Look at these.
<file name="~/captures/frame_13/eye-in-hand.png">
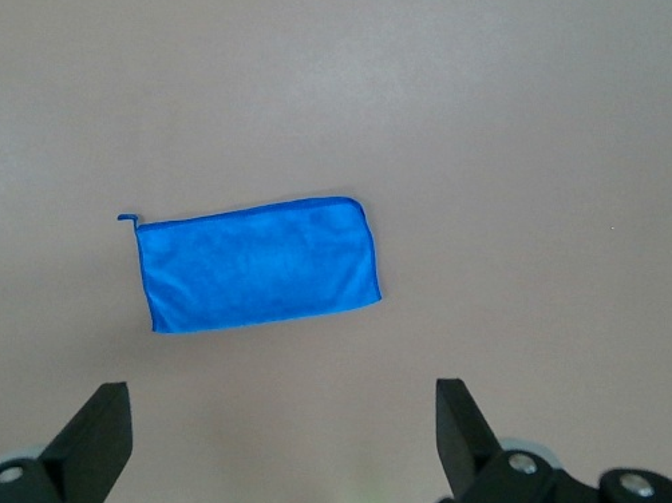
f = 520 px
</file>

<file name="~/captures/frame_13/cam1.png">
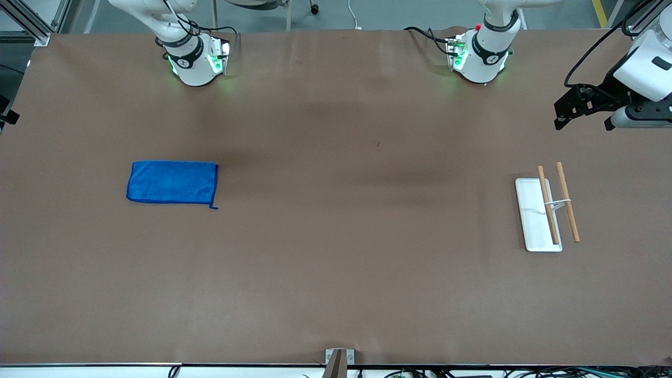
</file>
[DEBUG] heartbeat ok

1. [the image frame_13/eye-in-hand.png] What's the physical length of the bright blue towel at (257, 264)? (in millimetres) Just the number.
302
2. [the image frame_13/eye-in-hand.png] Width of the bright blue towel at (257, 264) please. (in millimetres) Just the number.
152
